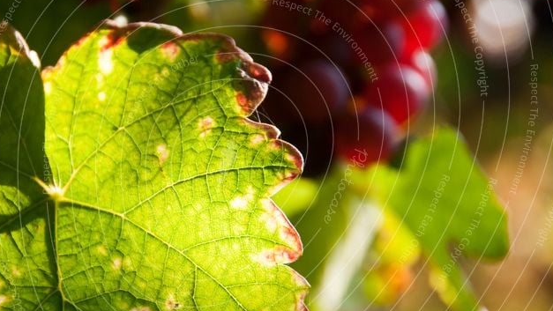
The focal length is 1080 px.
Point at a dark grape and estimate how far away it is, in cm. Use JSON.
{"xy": [317, 90], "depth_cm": 26.5}
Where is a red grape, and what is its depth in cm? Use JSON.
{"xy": [399, 92], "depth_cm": 27.8}
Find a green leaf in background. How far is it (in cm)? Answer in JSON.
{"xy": [445, 212], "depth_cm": 29.9}
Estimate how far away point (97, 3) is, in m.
0.253
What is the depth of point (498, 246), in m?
0.297
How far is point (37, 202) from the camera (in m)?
0.246
